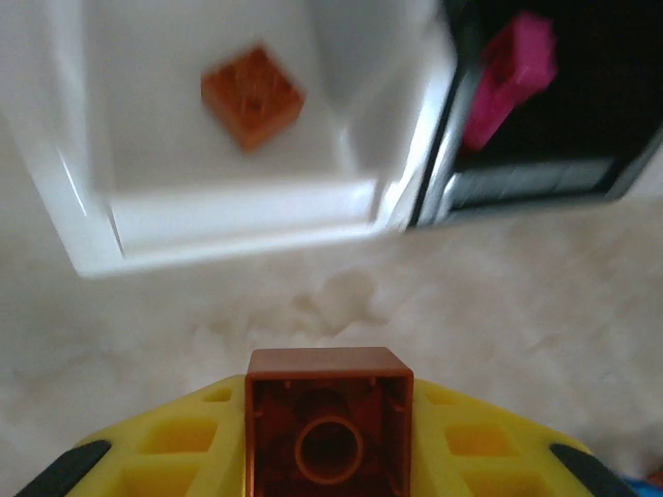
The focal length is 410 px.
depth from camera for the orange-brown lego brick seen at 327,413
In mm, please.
~75 millimeters

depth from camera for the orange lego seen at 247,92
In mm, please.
~167 millimeters

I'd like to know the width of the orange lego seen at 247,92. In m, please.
~0.033 meters

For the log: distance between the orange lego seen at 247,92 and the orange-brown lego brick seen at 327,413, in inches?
~5.4 inches

